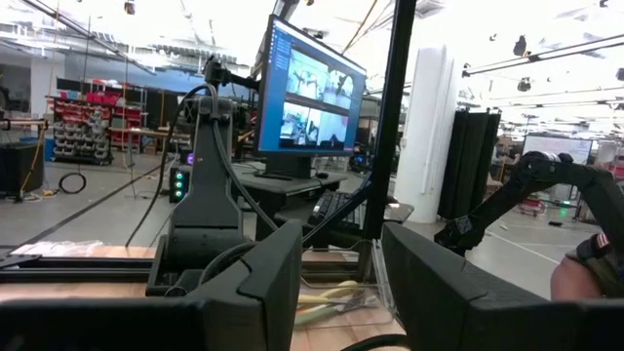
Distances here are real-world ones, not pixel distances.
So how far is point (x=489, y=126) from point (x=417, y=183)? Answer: 40.1 inches
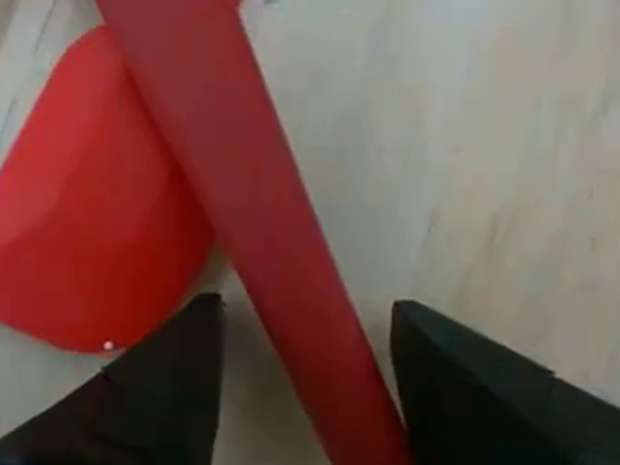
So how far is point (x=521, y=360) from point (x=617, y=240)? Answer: 2.3 inches
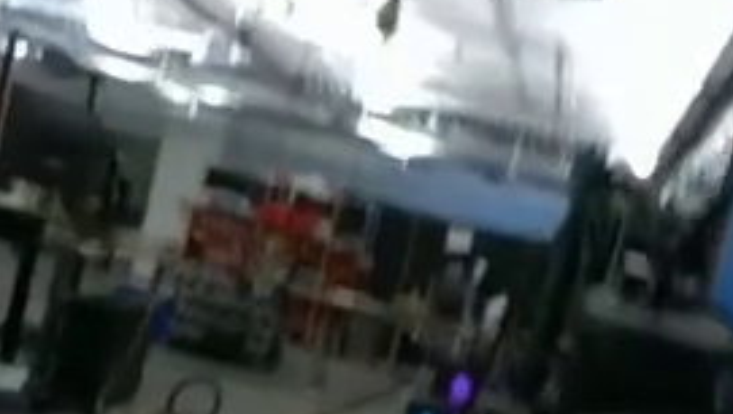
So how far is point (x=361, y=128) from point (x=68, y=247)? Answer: 55.2 inches
